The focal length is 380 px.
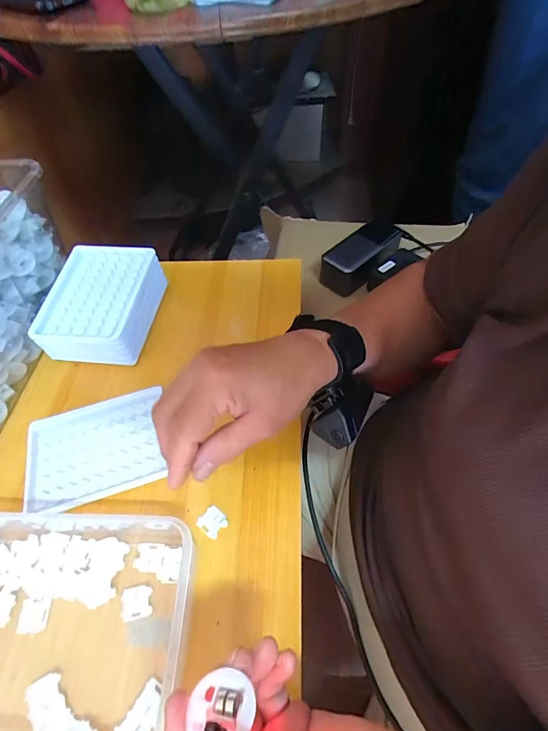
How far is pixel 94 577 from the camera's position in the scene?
28.6 cm

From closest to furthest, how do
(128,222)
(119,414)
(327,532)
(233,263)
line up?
1. (119,414)
2. (327,532)
3. (233,263)
4. (128,222)

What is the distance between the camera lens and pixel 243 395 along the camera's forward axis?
239 mm

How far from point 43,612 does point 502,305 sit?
14.77 inches

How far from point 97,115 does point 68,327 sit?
3.478 ft

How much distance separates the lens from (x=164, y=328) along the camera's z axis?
1.598 feet

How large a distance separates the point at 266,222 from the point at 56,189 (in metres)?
1.156

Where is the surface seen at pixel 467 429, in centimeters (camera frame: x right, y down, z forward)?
(11.2, 3.7, 21.7)

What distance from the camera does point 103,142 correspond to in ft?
3.985

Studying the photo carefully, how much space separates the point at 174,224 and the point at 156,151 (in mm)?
373

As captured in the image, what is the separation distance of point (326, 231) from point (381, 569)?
21.18 inches

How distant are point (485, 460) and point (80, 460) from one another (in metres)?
0.327

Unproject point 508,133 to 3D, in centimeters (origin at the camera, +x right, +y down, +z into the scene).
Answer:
(37.9, -37.4, 61.0)

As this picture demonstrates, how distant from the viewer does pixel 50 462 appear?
0.346m

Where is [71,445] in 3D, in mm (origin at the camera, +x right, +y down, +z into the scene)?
(-191, 75, 355)

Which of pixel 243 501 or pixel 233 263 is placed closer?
pixel 243 501

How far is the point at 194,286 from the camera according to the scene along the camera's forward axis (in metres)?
0.484

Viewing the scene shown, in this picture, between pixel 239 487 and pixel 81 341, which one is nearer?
pixel 239 487

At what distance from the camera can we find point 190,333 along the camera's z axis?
0.505 meters

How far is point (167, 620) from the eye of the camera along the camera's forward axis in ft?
0.888

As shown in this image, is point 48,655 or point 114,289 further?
point 114,289

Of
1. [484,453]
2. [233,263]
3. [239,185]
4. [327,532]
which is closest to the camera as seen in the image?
[484,453]

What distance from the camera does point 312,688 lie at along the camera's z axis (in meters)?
0.645
